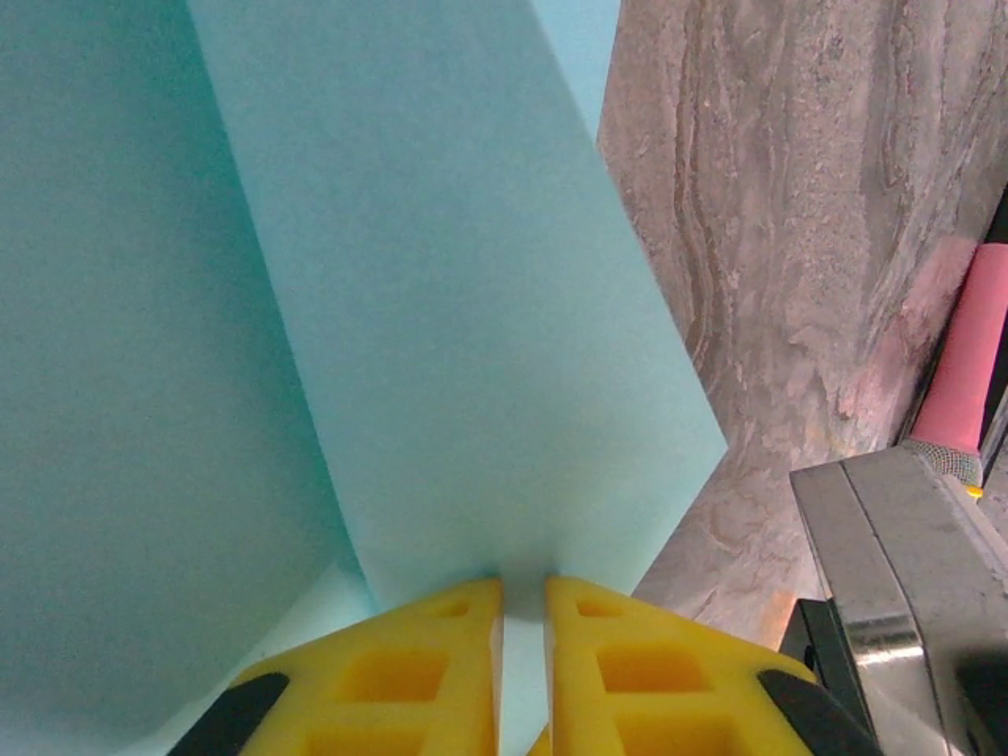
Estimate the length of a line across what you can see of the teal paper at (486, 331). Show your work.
Physical span ≈ 5.3 cm
Edge pixels: (306, 392), (651, 277)
Span in pixels = sqrt((651 - 306)^2 + (392 - 277)^2) = 364 px
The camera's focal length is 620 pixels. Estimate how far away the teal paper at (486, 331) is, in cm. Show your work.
Depth = focal length * physical span / span in pixels = 620 * 5.3 / 364 = 9.0 cm
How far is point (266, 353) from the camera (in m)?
0.08
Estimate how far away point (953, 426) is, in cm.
37.6
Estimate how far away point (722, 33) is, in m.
0.12
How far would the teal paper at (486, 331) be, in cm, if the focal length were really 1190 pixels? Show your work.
Depth = focal length * physical span / span in pixels = 1190 * 5.3 / 364 = 17.3 cm
